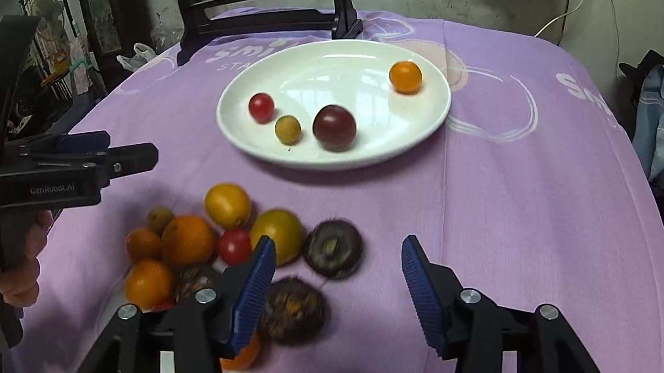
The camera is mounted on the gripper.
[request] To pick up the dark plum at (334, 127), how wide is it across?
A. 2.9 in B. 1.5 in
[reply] B
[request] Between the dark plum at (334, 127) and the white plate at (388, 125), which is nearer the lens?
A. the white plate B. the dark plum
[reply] B
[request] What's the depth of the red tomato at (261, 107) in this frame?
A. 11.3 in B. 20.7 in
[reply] A
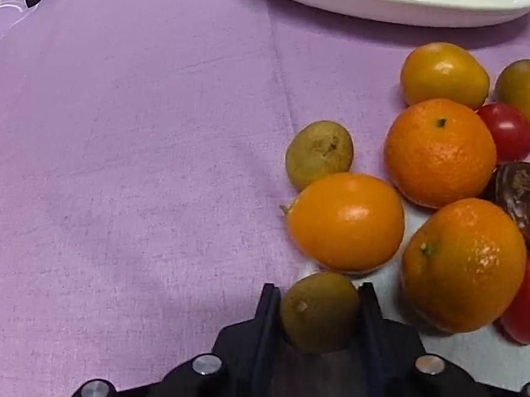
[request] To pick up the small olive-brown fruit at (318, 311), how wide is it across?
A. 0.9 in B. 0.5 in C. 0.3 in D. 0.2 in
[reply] A
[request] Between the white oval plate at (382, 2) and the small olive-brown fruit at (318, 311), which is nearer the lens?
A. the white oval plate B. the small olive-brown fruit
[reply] B
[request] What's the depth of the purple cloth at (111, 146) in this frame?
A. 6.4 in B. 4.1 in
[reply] A
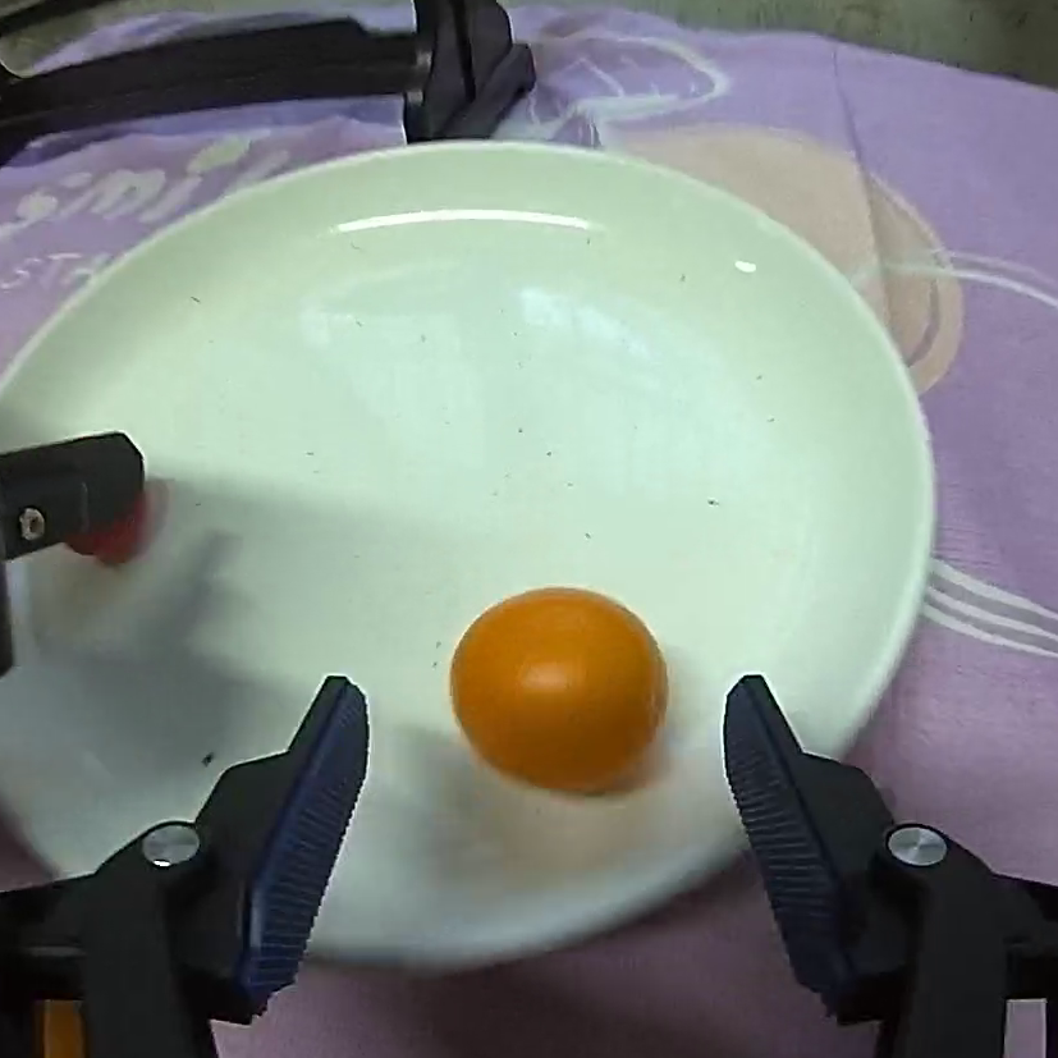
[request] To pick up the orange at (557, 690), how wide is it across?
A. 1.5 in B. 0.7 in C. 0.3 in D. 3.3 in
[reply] A
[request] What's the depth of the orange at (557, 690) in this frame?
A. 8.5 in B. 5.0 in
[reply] B
